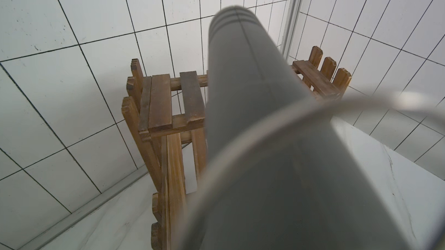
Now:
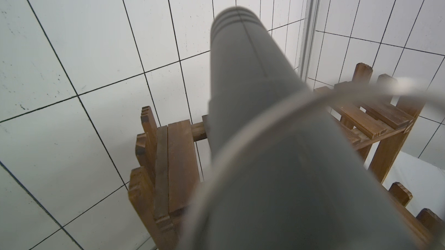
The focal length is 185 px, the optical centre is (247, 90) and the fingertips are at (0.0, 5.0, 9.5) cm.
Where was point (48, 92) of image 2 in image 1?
[55, 39]
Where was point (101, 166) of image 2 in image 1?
[96, 104]
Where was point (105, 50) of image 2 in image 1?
[102, 9]
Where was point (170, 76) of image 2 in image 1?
[157, 38]
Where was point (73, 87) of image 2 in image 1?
[75, 37]
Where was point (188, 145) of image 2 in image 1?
[166, 91]
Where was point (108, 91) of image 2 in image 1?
[103, 44]
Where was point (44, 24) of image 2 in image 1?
out of view
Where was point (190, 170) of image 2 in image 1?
[166, 106]
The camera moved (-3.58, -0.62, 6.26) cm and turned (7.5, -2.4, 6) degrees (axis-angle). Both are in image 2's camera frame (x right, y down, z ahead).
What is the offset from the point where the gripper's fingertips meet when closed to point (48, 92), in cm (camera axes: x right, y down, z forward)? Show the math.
Match in image 1: (55, 39)
Lens distortion: small
With the camera's turn undone = (55, 39) rotated by (-7.5, 2.4, -6) degrees = (71, 84)
Parallax in x = 71 − 48 = 23 px
Pixels from centre = 71 − 247 = -176 px
Depth = (focal length × move right − pixels from centre × move ahead) ÷ parallax = (185 × (-3.58) − (-176) × 6.26) ÷ 23 = (-662.3 − (-1101.76)) ÷ 23 = 439.46 ÷ 23 = 19.1 cm
Right of the camera ≈ -20.7 cm
Down from the camera ≈ 0.3 cm
From the fingertips = (right, down, depth) − fingertips = (-20.7, 0.3, 19.1) − (0.0, 5.0, 9.5) = (-20.7, -4.7, 9.6) cm
Between the fingers? no
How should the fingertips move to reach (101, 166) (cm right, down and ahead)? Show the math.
Match in image 1: (96, 104)
Lens distortion: small, but non-square pixels can throw off triangulation
Depth by eye ≈ 24.0 cm
Right of the camera ≈ -19.2 cm
Down from the camera ≈ 9.3 cm
From the fingertips = (right, down, depth) − fingertips = (-19.2, 9.3, 24.0) − (0.0, 5.0, 9.5) = (-19.2, 4.3, 14.5) cm
Between the fingers? no
